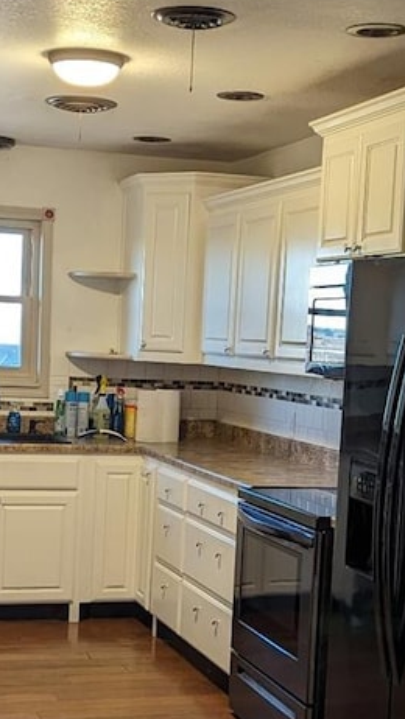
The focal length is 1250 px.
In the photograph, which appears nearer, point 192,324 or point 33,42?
point 33,42

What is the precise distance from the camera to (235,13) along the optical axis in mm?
3890

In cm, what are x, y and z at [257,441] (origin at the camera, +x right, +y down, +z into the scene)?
(29, 43, 643)

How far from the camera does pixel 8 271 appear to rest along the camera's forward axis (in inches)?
271

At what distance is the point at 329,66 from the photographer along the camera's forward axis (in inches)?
178

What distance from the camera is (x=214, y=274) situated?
20.5ft

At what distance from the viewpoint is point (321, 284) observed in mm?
4935

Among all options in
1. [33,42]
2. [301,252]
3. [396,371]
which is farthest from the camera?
[301,252]

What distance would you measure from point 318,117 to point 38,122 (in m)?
1.42

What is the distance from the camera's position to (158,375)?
7.15 m

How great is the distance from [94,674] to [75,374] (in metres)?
2.16

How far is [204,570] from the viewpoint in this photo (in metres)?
5.29

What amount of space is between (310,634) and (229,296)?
2.32 meters

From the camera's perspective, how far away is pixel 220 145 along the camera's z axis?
656 centimetres

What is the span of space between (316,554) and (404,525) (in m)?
0.94

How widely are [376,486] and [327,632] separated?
77 centimetres

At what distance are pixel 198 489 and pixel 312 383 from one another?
81 cm

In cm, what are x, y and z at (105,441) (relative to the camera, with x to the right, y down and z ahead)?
(-51, 43, 646)

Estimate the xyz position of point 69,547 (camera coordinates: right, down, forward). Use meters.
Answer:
(-0.67, 0.94, 6.15)

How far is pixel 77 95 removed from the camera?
5.32 m

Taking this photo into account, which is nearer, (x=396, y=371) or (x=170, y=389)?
(x=396, y=371)

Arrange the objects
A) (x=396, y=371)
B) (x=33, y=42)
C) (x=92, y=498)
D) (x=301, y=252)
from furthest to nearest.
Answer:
(x=92, y=498) > (x=301, y=252) > (x=33, y=42) > (x=396, y=371)

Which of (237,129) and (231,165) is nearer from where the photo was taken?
(237,129)
